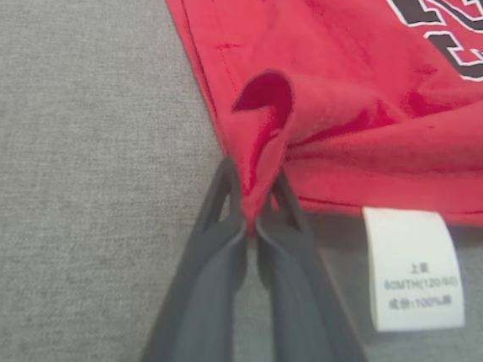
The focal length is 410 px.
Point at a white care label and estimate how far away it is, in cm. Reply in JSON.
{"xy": [416, 287], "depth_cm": 10.7}
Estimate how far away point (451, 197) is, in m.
0.13
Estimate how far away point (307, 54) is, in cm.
18.9
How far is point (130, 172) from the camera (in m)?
0.14
